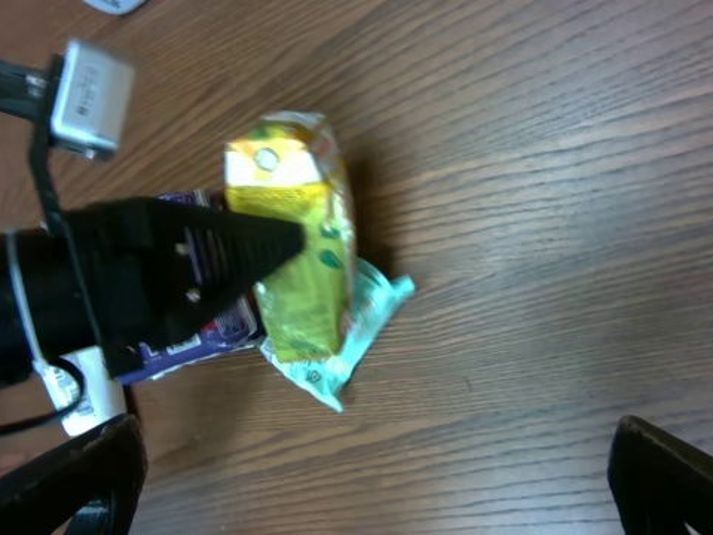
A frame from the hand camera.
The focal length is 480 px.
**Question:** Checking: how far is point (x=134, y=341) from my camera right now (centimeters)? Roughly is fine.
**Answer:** about 21 cm

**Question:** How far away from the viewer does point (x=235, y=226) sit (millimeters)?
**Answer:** about 242 mm

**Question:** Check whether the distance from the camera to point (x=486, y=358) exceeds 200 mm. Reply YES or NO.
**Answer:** YES

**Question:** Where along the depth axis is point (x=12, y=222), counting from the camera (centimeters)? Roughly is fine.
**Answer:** about 52 cm

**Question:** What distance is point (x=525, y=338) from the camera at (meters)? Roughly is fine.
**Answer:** about 0.30 m

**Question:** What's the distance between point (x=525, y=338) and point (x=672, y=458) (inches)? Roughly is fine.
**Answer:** about 9 in

